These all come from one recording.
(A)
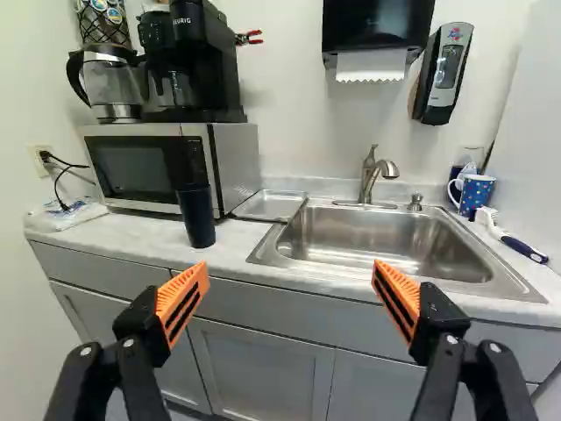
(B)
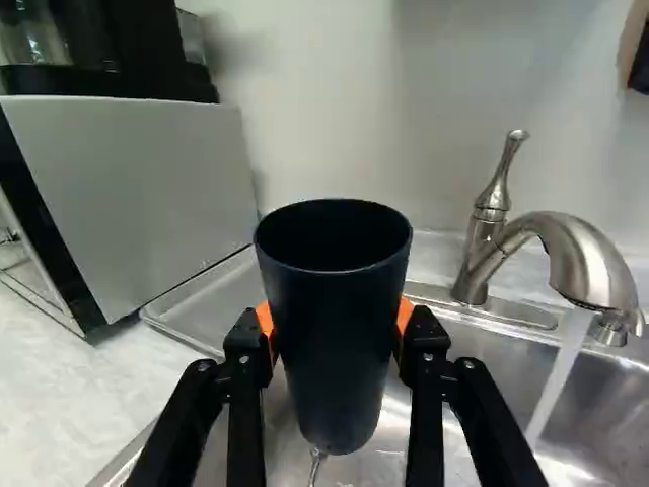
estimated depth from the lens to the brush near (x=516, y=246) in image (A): 541 mm
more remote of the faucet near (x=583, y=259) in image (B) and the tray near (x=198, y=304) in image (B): the tray
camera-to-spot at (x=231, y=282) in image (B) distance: 502 mm
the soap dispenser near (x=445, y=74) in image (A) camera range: 665 mm
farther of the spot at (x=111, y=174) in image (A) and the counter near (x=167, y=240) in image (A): the spot at (x=111, y=174) in image (A)
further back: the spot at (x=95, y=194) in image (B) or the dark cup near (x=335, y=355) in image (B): the spot at (x=95, y=194) in image (B)
